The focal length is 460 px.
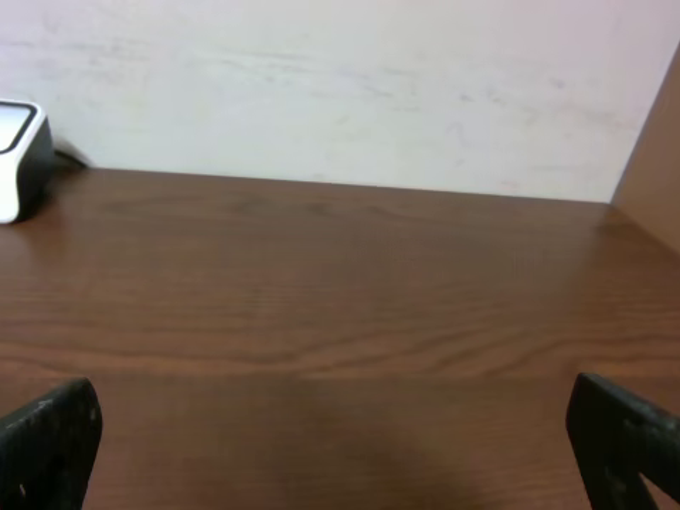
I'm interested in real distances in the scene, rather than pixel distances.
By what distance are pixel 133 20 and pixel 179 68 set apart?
6.5 centimetres

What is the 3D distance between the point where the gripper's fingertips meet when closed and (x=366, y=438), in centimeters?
20.3

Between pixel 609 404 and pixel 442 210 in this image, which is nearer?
pixel 609 404

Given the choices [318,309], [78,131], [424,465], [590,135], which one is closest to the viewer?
[424,465]

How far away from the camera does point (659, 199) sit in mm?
607

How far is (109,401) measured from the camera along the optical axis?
278mm

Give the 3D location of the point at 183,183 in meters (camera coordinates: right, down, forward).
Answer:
(-0.193, -0.088, 0.559)

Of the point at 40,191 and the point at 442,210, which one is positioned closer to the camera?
the point at 40,191

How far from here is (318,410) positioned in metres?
0.295

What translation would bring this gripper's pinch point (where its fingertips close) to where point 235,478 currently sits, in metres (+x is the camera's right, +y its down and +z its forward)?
(-0.054, 0.087, 0.153)

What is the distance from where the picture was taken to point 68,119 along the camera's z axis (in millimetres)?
531

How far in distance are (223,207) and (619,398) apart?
1.570 ft

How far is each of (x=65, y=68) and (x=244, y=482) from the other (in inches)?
19.35

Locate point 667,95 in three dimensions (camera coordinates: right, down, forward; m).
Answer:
(0.421, -0.205, 0.595)

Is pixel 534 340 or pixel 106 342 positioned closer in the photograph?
pixel 106 342

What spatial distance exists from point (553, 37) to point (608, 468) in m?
0.596

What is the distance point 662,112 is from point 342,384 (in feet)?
1.892

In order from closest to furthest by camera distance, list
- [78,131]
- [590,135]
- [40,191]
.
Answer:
[40,191] < [78,131] < [590,135]

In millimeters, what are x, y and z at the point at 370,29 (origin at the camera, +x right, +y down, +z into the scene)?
(35, -259, 524)

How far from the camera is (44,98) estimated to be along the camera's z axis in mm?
516

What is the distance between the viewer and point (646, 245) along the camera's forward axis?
0.580 metres

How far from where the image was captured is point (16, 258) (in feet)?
1.273

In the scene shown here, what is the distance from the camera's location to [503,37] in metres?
0.548

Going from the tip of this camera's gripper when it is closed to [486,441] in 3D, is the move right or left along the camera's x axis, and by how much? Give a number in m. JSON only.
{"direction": "right", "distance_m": 0.095}

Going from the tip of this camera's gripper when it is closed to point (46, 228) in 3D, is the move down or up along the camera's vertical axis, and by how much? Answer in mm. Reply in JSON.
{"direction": "up", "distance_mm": 60}

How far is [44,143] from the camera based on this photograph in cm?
46.9

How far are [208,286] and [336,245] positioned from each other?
14.4 centimetres
